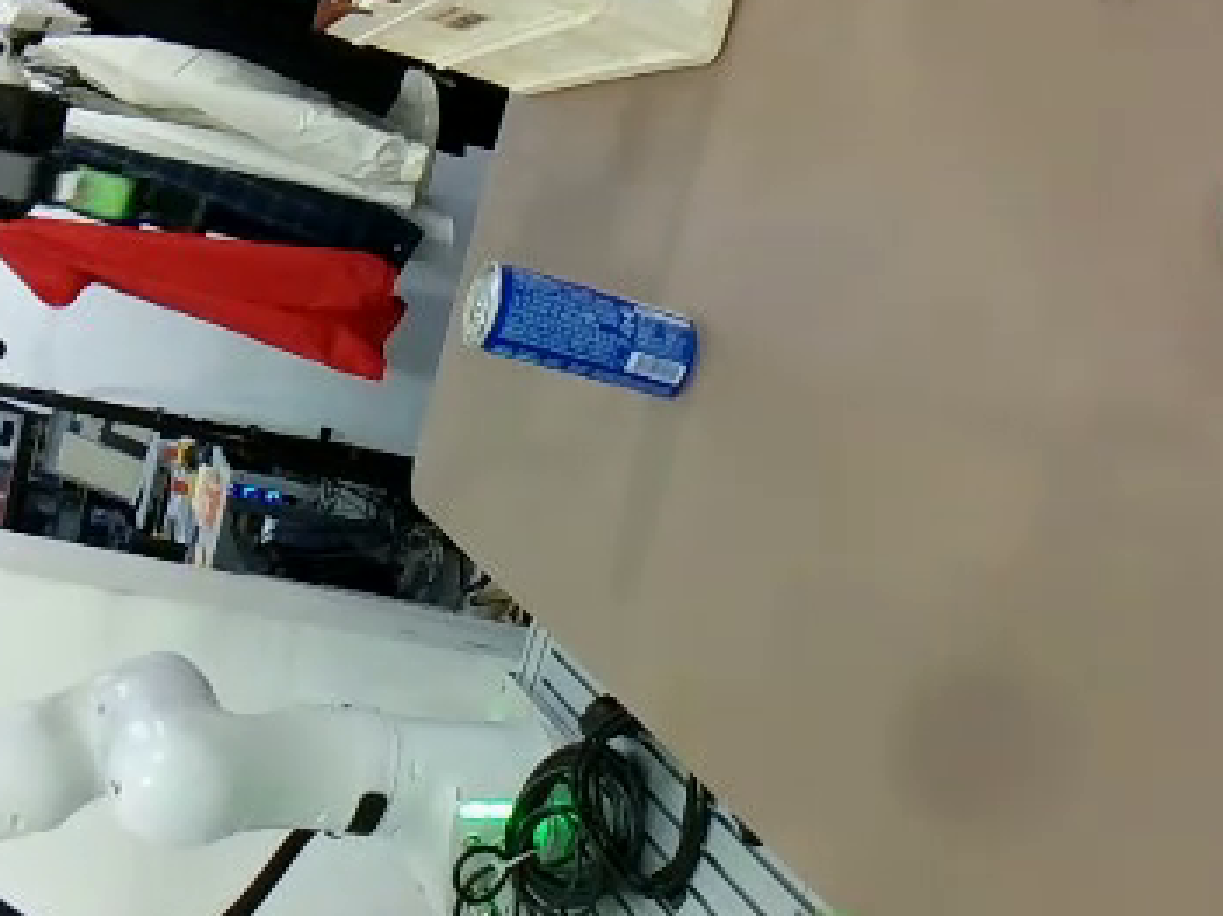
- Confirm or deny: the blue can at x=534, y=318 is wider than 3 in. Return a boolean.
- false
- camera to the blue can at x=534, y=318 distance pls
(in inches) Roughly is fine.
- The camera is 27 in from the blue can at x=534, y=318.
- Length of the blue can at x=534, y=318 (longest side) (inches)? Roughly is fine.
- Probably 5 in.
